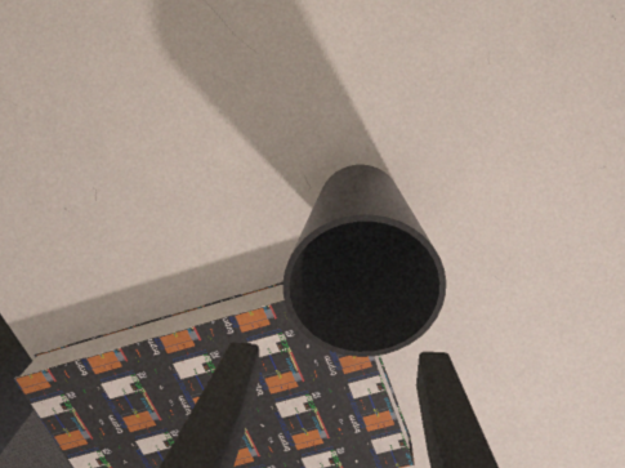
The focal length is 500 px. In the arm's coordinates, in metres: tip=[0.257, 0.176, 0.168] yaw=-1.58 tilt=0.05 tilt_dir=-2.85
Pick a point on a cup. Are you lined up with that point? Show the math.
Cup: at (364, 268)
Going straight down, the gripper lands at: (345, 123)
Error right in the picture ≈ 0.015 m
Error up in the picture ≈ -0.078 m
Picture right, in the arm's axes = (cos(yaw), sin(yaw)) = (cos(-1.58), sin(-1.58)) = (-0.009, -1.000)
Picture up, in the arm's axes = (-sin(yaw), cos(yaw)) = (1.000, -0.009)
Move = error right × picture right + error up × picture up = 0.015 × (-0.009, -1.000) + (-0.078) × (1.000, -0.009) = (-0.078, -0.014) m
New position = tip + move = (0.257, 0.176) + (-0.078, -0.014) = (0.179, 0.162) m
Length of the move = √((-0.078)² + (-0.014)²) = 0.079 m
Lined up (within 0.02 m)? 0.079 ≥ 0.02, so no
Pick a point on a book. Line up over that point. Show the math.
Book: at (164, 371)
Going straight down, the gripper lands at: (345, 123)
Error right in the picture ≈ -0.110 m
Error up in the picture ≈ -0.167 m
Picture right, in the arm's axes = (cos(yaw), sin(yaw)) = (cos(-1.58), sin(-1.58)) = (-0.009, -1.000)
Picture up, in the arm's axes = (-sin(yaw), cos(yaw)) = (1.000, -0.009)
Move = error right × picture right + error up × picture up = -0.110 × (-0.009, -1.000) + (-0.167) × (1.000, -0.009) = (-0.166, 0.112) m
New position = tip + move = (0.257, 0.176) + (-0.166, 0.112) = (0.091, 0.288) m
Length of the move = √((-0.166)² + 0.112²) = 0.200 m
Lined up before the move (within 0.02 m)? 0.200 ≥ 0.02, so no
